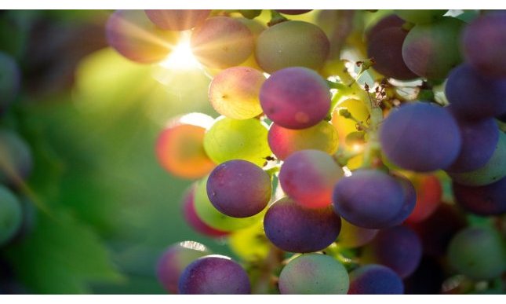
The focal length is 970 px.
From end to end, how long is the green grape at (314, 276), in inches? Number only.

0.6

Can you estimate how wide the grape at (420, 137) actually is, in inches? Number only.

0.6

I want to know how far the green grape at (314, 276) is from the camera. [inches] Number only.

8.5

